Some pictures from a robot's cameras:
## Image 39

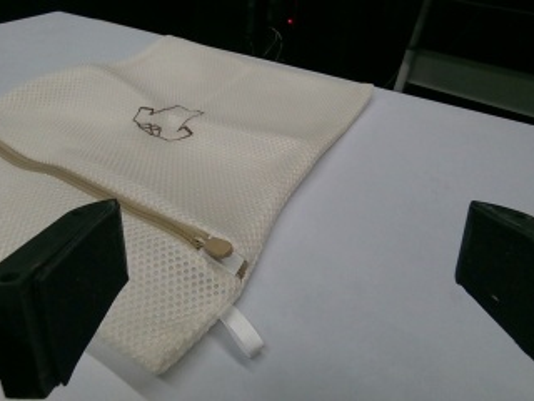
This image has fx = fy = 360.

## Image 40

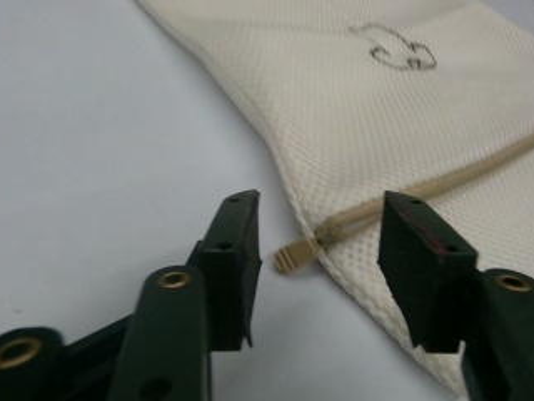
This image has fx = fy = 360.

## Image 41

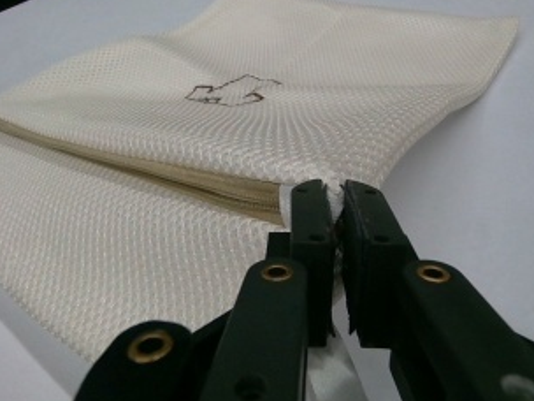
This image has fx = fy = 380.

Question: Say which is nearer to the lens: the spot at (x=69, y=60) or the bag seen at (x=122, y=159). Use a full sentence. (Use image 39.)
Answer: Between the spot at (x=69, y=60) and the bag seen at (x=122, y=159), the one that comes first in depth is the bag seen at (x=122, y=159).

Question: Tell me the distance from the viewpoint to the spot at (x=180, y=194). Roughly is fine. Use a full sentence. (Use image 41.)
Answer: Along the camera's viewing axis, the spot at (x=180, y=194) is 19 cm out.

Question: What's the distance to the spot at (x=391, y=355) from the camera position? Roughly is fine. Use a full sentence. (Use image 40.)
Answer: The spot at (x=391, y=355) has a depth from the camera of 13 cm.

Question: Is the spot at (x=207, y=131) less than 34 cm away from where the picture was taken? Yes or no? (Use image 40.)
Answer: yes

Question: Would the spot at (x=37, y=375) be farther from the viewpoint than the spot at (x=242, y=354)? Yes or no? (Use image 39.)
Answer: no

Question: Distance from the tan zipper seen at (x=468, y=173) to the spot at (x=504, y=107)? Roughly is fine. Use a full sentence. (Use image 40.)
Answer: A string stretched from the spot at (x=504, y=107) to the tan zipper seen at (x=468, y=173) would measure 9 cm.

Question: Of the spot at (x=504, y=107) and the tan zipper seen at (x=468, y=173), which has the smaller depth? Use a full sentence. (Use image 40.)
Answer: In the comparison between the spot at (x=504, y=107) and the tan zipper seen at (x=468, y=173), the closer to the camera is the tan zipper seen at (x=468, y=173).

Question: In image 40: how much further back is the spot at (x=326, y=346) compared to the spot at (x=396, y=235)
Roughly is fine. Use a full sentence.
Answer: The depth gap between the spot at (x=396, y=235) and the farther spot at (x=326, y=346) is 4 cm.

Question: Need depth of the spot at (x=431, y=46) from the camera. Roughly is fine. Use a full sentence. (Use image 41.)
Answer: The distance between the camera and the spot at (x=431, y=46) comes out to 29 cm.

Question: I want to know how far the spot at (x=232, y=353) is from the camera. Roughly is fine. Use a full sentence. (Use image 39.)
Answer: The spot at (x=232, y=353) sits 17 cm from the camera.

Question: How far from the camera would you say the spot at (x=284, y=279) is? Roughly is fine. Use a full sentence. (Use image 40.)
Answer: The scene depth at the spot at (x=284, y=279) is 14 cm.

